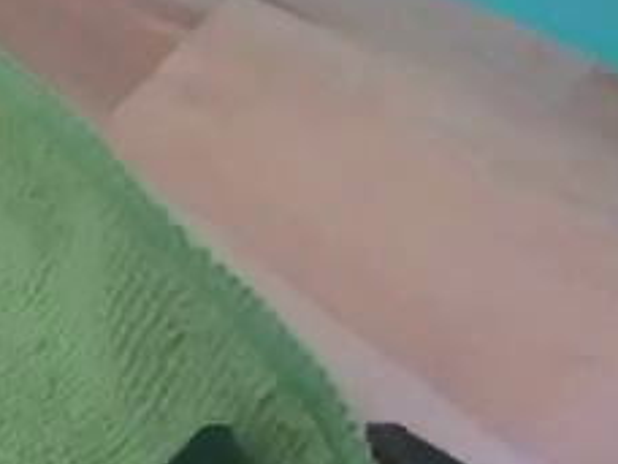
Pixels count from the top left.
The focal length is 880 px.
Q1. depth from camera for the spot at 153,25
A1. Close to 163 millimetres.

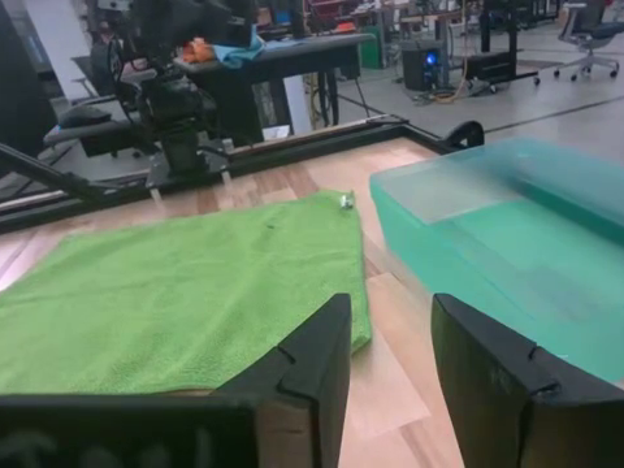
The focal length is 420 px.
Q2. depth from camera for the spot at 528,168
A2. Close to 428 millimetres.

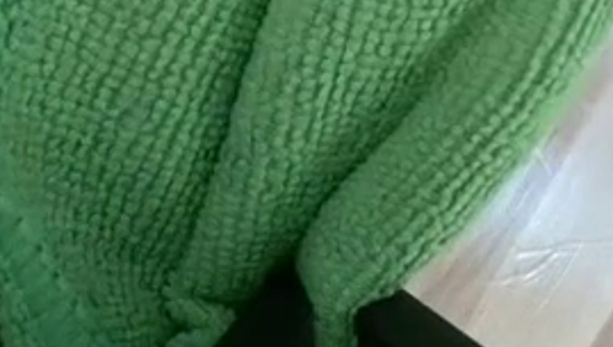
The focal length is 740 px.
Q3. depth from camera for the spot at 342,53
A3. Close to 94 millimetres.

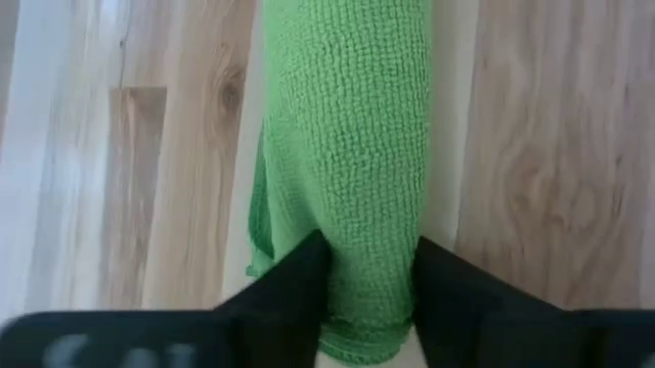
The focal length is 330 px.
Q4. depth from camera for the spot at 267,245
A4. Close to 114 millimetres.

